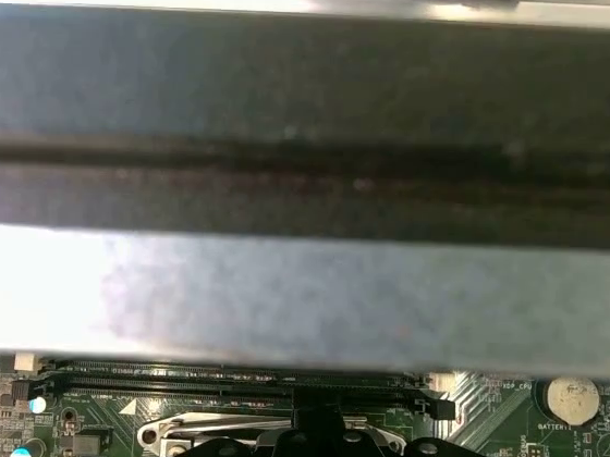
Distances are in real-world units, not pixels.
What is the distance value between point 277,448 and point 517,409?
0.364 ft

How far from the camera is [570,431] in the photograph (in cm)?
16.7

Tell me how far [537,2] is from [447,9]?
44mm

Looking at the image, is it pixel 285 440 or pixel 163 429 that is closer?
pixel 285 440

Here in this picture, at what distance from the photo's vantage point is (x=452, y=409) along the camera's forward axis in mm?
152

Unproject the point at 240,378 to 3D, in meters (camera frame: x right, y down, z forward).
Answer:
(-0.025, 0.058, 0.163)

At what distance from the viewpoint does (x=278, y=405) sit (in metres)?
0.163

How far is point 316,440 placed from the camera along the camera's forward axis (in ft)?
0.359

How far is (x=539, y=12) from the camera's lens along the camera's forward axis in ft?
0.705

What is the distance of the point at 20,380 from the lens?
14.5cm

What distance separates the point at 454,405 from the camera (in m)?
0.153

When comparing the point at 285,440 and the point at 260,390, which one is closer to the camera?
the point at 285,440

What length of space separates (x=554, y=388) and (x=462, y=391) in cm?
3.4

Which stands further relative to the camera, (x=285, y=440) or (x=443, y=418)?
(x=443, y=418)

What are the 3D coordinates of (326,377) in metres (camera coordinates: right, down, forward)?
(0.008, 0.057, 0.165)

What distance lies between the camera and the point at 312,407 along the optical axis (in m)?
0.135
